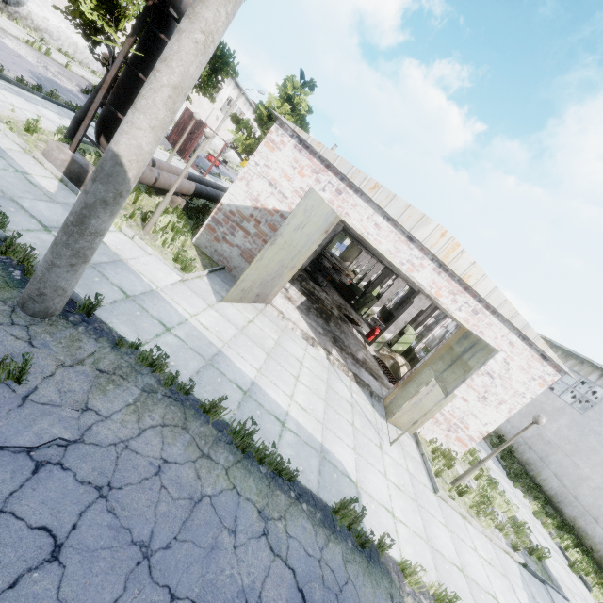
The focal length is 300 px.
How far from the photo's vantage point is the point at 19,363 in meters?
3.35

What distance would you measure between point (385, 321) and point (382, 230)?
1927 cm

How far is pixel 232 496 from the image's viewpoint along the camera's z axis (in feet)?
13.6

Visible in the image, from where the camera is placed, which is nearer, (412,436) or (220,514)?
(220,514)

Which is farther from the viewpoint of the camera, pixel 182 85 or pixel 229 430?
pixel 229 430

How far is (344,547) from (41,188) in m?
9.44

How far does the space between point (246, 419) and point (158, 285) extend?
385cm

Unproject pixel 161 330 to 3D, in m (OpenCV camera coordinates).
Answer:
(-2.72, 0.56, 5.85)

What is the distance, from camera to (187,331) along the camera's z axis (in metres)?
6.39

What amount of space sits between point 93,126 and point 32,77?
10.4ft

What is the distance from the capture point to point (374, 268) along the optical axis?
33.1m

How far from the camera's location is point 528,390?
1039cm

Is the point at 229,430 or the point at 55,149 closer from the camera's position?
the point at 229,430

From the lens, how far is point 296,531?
14.4 ft

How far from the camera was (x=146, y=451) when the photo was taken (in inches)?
150

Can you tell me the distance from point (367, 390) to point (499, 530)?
218 inches

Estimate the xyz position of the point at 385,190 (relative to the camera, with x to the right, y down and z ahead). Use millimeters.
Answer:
(2616, -3434, 9352)

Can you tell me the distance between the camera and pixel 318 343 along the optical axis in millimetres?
11195

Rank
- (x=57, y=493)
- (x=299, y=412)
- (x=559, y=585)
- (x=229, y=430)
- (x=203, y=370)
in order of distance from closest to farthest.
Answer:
(x=57, y=493) < (x=229, y=430) < (x=203, y=370) < (x=299, y=412) < (x=559, y=585)

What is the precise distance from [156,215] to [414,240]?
788cm

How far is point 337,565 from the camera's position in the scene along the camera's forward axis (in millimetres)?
4422

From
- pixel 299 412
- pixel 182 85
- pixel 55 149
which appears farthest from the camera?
pixel 55 149

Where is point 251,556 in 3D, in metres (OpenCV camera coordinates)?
(-0.62, 3.12, 3.69)
